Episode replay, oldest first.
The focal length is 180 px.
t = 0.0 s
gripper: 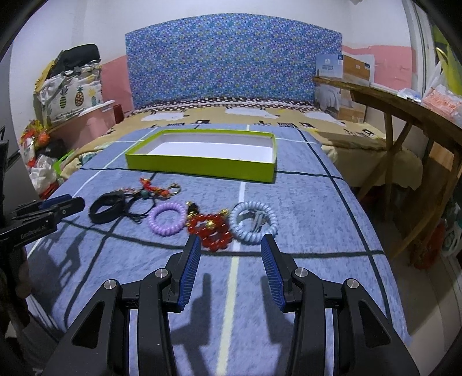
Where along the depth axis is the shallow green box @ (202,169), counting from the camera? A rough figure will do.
28 cm
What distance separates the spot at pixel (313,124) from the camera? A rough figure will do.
86 cm
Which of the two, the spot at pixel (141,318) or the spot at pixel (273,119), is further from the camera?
the spot at pixel (273,119)
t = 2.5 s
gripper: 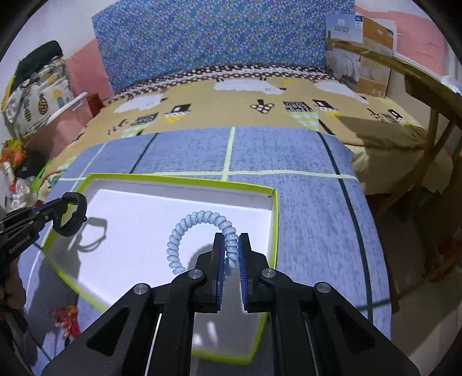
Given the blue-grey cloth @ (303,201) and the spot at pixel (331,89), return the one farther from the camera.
the spot at pixel (331,89)
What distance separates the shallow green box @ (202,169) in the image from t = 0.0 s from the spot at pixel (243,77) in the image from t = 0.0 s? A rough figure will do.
137 cm
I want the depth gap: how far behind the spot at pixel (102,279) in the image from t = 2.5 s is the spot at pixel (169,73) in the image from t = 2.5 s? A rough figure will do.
89 cm
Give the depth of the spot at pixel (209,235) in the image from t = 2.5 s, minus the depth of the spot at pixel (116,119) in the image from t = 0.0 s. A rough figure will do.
-100 cm
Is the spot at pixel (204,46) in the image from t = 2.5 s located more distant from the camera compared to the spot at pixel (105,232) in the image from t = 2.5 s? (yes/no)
yes
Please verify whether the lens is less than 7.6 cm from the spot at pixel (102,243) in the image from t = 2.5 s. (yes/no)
no
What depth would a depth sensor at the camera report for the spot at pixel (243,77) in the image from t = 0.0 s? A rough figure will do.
127 cm
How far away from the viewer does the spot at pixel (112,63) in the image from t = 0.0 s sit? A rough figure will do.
106 cm
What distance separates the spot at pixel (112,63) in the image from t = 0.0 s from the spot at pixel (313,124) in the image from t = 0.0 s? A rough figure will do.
181 cm
